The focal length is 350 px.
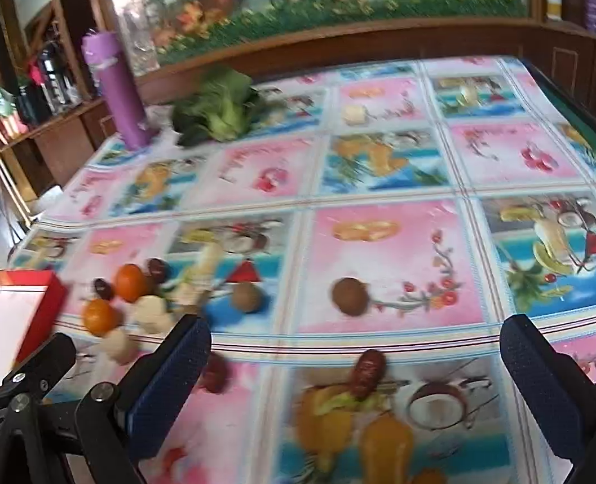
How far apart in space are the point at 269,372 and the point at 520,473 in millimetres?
158

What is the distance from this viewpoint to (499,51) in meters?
1.024

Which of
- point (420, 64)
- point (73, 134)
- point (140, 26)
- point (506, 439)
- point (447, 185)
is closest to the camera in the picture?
point (506, 439)

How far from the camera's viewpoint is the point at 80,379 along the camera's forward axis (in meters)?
0.231

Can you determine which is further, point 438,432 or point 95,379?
point 95,379

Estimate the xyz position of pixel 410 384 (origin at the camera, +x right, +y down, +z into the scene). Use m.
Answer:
(0.061, 0.083, 0.180)

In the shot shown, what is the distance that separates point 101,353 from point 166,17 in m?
1.425

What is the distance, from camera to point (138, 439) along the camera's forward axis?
6.8 centimetres

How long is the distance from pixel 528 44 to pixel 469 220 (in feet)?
4.172

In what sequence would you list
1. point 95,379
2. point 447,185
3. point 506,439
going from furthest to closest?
point 447,185 → point 95,379 → point 506,439

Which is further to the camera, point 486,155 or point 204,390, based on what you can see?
point 486,155

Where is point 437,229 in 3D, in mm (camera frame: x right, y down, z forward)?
(111, -9, 261)

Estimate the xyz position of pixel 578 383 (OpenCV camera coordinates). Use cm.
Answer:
(6.4, 3.6, 5.7)

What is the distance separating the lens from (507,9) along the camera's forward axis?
942 mm

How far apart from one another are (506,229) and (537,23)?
129.2cm

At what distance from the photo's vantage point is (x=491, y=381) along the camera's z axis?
16.4cm

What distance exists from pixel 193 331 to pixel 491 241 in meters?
0.227

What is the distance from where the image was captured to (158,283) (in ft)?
0.960

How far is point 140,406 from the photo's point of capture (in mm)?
72

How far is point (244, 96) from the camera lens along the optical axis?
18.14 inches

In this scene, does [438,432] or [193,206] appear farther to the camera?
[193,206]

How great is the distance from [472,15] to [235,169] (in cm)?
121.0

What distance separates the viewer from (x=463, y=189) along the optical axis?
0.946ft
